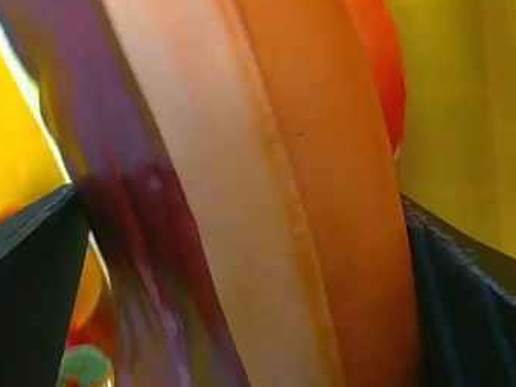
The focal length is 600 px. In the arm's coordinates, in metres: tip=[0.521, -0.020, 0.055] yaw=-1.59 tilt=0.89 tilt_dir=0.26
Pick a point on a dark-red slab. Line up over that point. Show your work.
Dark-red slab: pixel (154, 235)
Going straight down, the gripper lands at: (227, 202)
Error right in the image: about 0.003 m
Error up in the image: about 0.001 m
Image right, in the arm's axes = (cos(yaw), sin(yaw)) = (cos(-1.59), sin(-1.59)) = (-0.019, -1.000)
Image up, in the arm's axes = (-sin(yaw), cos(yaw)) = (1.000, -0.019)
Move = error right * image right + error up * image up = 0.003 * (-0.019, -1.000) + 0.001 * (1.000, -0.019) = (0.001, -0.003) m
New position = tip + move = (0.521, -0.020) + (0.001, -0.003) = (0.522, -0.023) m
Distance to move = sqrt(0.001^2 + (-0.003)^2) = 0.003 m
Lined up already (within 0.02 m)? 0.003 < 0.02, so yes
